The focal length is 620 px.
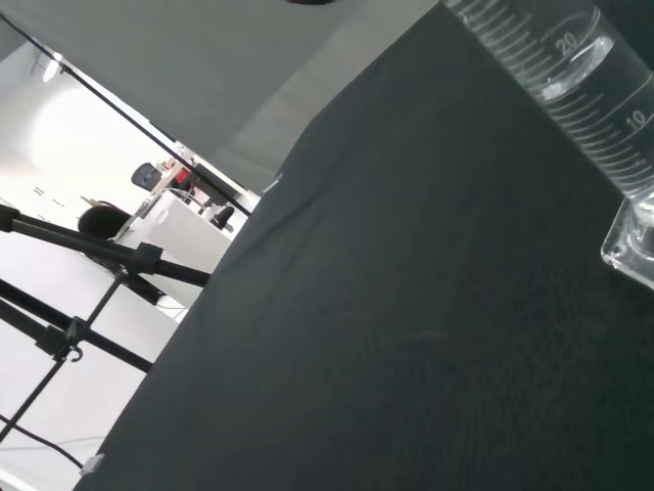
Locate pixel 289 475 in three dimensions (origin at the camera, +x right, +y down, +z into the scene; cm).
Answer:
(-1.8, 10.4, 28.5)

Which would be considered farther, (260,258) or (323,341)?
(260,258)

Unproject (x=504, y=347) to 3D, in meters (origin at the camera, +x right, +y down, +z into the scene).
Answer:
(0.062, 0.036, 0.222)

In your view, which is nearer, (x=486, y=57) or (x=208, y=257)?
(x=486, y=57)

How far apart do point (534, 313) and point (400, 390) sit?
0.219ft

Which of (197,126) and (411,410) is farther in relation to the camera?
(197,126)

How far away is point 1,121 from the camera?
6593 millimetres

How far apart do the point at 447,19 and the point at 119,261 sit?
0.481 meters

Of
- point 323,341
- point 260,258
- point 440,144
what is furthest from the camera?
point 260,258

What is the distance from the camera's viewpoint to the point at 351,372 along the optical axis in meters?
0.302

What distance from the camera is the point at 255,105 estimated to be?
2.176 meters

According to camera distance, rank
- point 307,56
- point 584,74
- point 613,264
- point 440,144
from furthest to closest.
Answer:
point 307,56
point 440,144
point 613,264
point 584,74

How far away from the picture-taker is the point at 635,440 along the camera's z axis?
0.517ft

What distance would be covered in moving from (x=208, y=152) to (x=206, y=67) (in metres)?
0.400

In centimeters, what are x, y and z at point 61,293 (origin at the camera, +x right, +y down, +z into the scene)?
(-93.7, 16.3, 220.1)

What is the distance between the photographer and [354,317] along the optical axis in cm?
34.3

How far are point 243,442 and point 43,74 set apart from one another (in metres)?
7.458

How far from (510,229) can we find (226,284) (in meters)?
0.436

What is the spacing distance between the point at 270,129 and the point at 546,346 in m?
2.112

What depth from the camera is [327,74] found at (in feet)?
6.613

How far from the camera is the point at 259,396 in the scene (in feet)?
1.239

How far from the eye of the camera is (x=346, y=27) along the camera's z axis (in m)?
1.887

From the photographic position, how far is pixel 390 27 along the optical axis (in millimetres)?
1859
